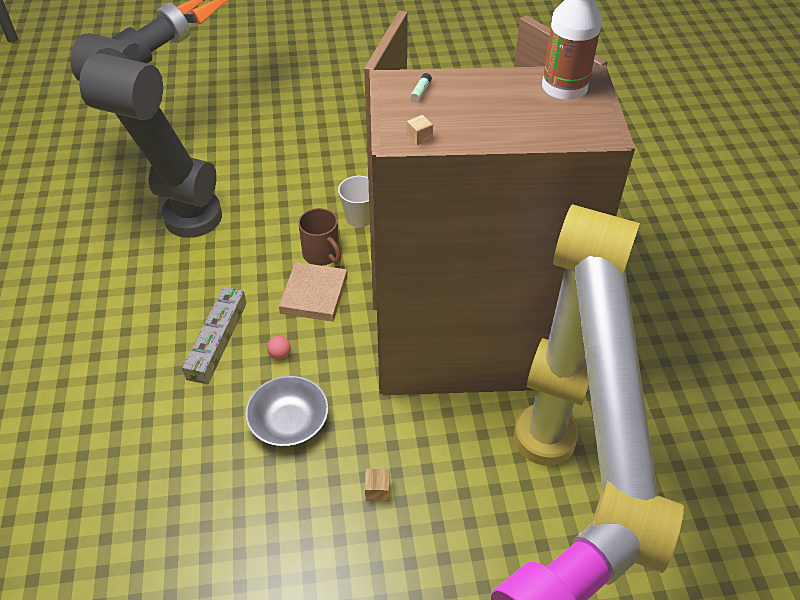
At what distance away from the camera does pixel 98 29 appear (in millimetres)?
2181

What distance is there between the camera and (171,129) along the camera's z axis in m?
1.48

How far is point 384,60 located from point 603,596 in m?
0.85

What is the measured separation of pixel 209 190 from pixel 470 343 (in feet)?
2.16

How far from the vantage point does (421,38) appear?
2155mm

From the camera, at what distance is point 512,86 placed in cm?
111.9

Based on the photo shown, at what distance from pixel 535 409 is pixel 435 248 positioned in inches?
12.79

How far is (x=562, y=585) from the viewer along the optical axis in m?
0.83

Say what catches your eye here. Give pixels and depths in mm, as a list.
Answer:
- ball [278, 347]: 1450 mm
- mug [319, 244]: 1584 mm

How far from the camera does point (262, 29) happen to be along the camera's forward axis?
7.159 ft

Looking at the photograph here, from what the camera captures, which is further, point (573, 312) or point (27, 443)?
point (27, 443)

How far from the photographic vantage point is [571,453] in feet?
4.41

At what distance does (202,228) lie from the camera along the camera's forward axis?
5.465 feet

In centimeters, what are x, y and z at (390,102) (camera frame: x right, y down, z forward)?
(-1.3, -26.4, 109.5)

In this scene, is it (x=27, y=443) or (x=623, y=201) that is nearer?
(x=27, y=443)

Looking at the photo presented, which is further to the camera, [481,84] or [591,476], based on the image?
[591,476]

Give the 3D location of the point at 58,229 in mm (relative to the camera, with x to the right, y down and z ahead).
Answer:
(-707, -146, 1695)

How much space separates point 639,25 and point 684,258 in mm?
860
